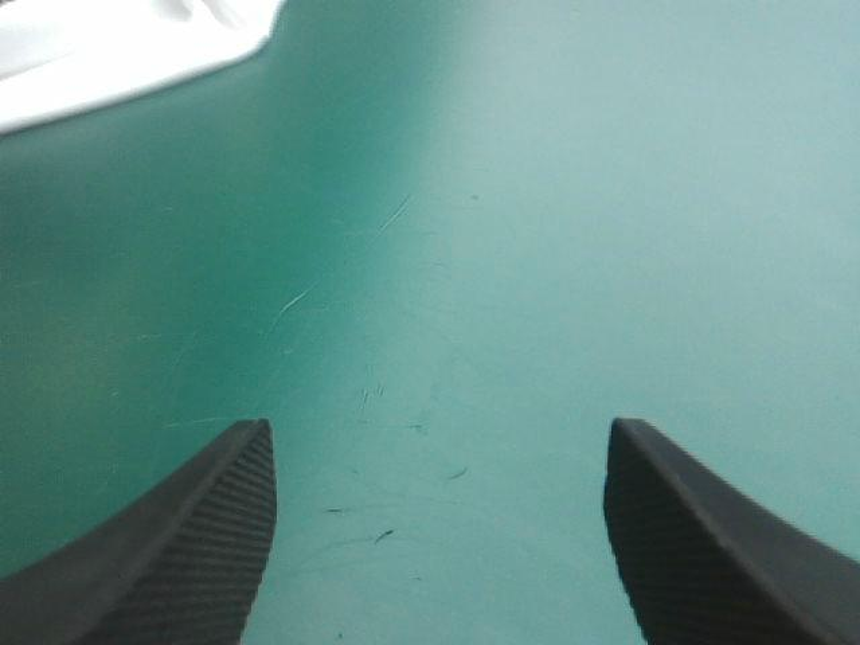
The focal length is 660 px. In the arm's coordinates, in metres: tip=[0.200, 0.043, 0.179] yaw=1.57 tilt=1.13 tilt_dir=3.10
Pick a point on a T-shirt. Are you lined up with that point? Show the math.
T-shirt: at (109, 55)
Going straight down, the gripper lands at: (398, 643)
Error right in the picture ≈ -0.184 m
Error up in the picture ≈ 0.309 m
Picture right, in the arm's axes = (cos(yaw), sin(yaw)) = (cos(1.57), sin(1.57)) = (0.001, 1.000)
Picture up, in the arm's axes = (-sin(yaw), cos(yaw)) = (-1.000, 0.001)
Move = error right * picture right + error up * picture up = -0.184 * (0.001, 1.000) + 0.309 * (-1.000, 0.001) = (-0.309, -0.184) m
Target = tip + move = (0.200, 0.043) + (-0.309, -0.184) = (-0.109, -0.141) m
Distance to move = sqrt((-0.309)^2 + (-0.184)^2) = 0.360 m
Lined up (within 0.02 m)? 0.360 >= 0.02, so no
